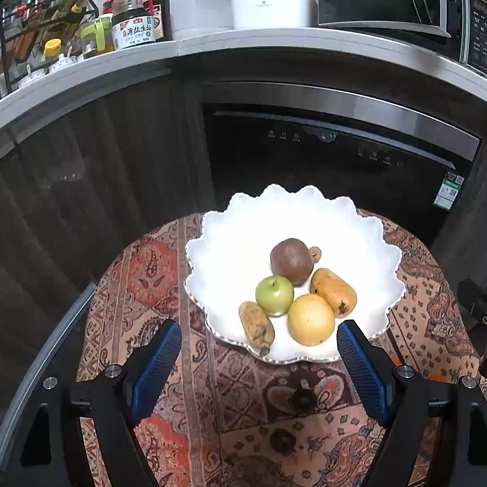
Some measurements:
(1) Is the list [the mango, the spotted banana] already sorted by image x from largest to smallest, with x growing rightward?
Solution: yes
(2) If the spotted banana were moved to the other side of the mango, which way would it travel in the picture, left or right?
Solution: right
